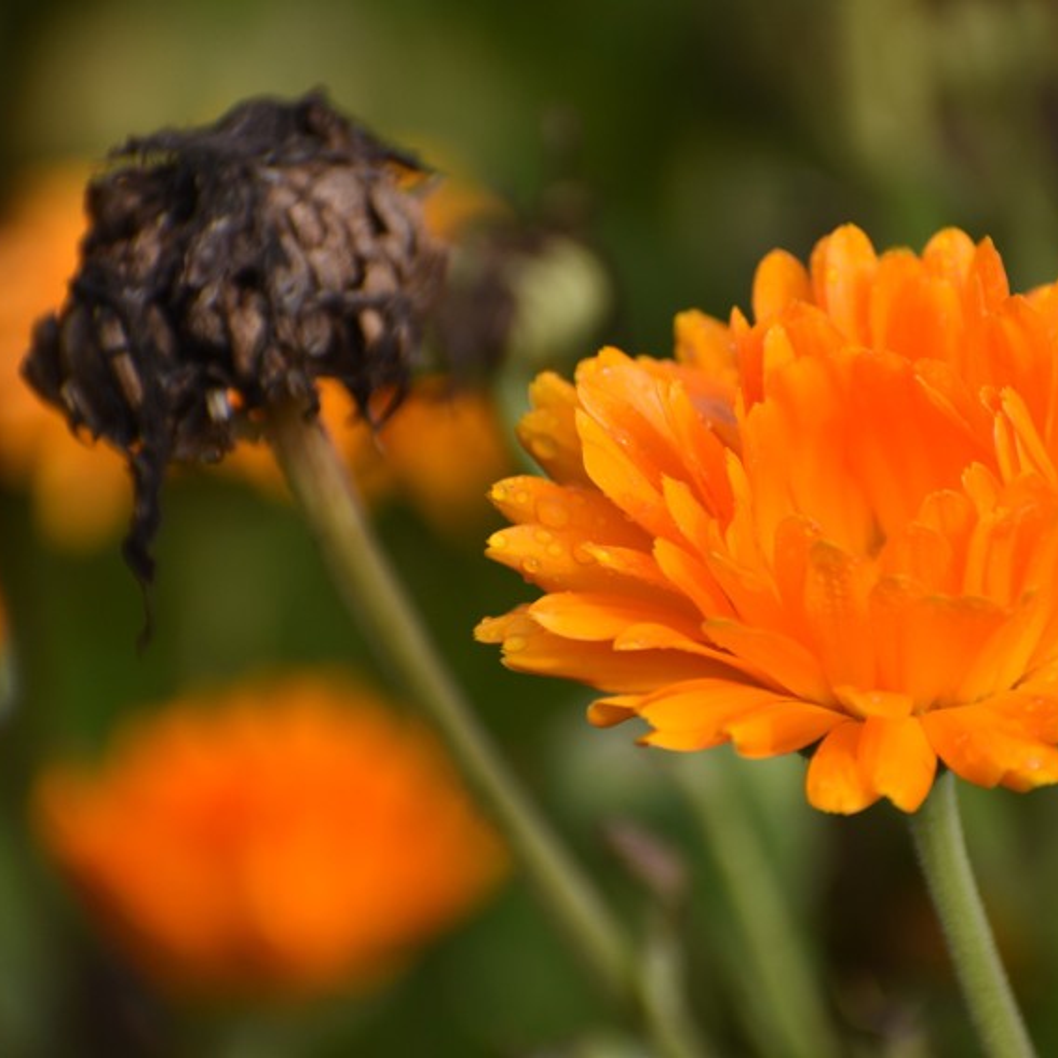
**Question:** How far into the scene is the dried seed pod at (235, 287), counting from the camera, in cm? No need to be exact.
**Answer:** 21 cm

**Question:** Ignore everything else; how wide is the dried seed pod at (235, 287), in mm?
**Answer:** 27 mm

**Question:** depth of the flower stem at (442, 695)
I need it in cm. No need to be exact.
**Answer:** 22 cm

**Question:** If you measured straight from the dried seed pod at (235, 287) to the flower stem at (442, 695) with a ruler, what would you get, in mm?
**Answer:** 32 mm

